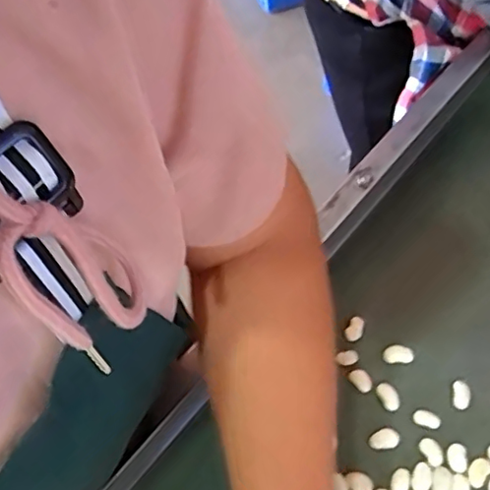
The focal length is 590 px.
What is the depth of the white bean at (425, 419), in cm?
44.5
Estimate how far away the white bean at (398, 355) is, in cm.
47.2
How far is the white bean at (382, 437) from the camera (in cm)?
43.9
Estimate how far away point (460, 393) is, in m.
0.453
